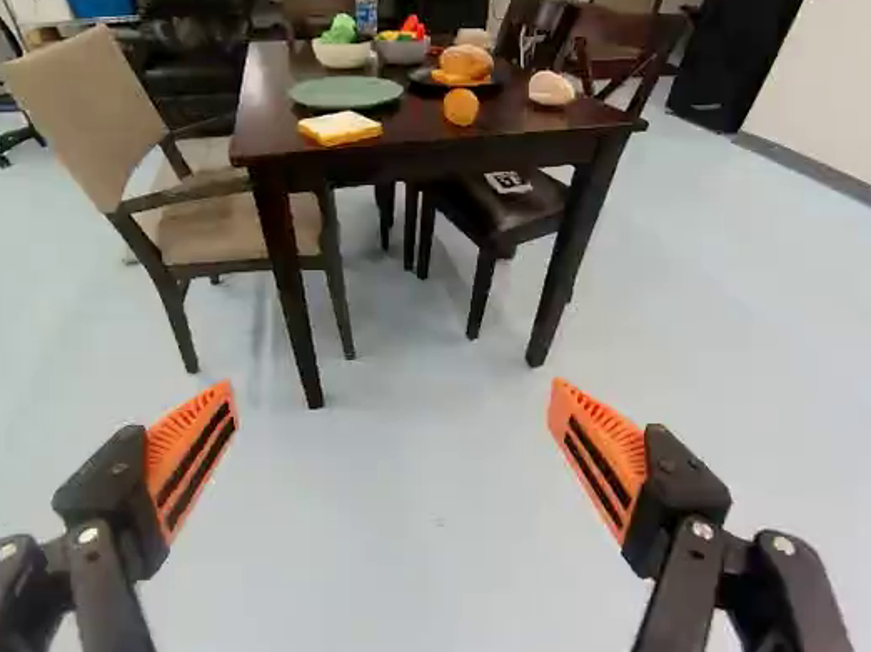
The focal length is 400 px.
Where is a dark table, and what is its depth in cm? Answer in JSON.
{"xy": [426, 154], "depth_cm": 70.0}
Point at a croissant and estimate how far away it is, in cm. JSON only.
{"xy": [464, 62], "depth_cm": 91.9}
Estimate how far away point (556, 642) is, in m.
0.756
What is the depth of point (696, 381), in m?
1.221
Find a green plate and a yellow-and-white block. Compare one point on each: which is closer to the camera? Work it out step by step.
Green plate: pixel (344, 94), depth ≈ 86.9 cm
Yellow-and-white block: pixel (339, 129), depth ≈ 66.6 cm
Compare the depths: 66.6 < 86.9
Answer: yellow-and-white block
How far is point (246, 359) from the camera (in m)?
1.246
